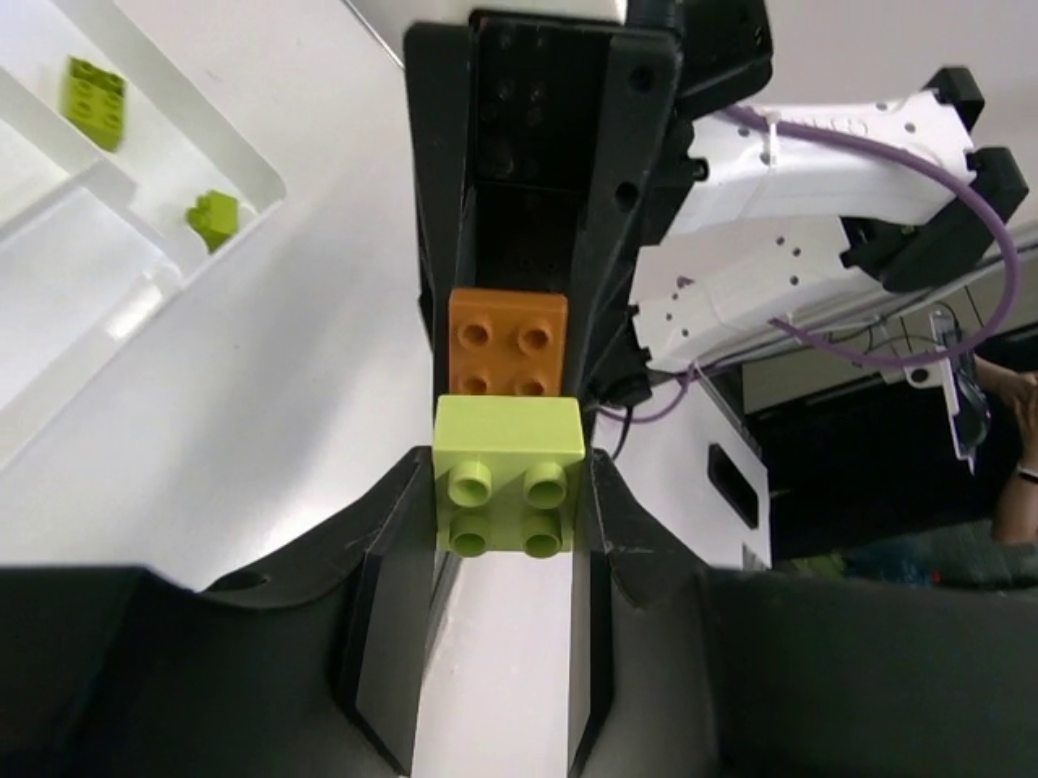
Prompt: How broad is the light green lego seen at (214, 211) (centimetres)? Return JSON.
Response: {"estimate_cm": 3.5}

Prompt: Do you think the orange lego seen at (506, 333) or the light green lego seen at (214, 211) is closer to the camera? Return JSON.
Response: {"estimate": "orange lego"}

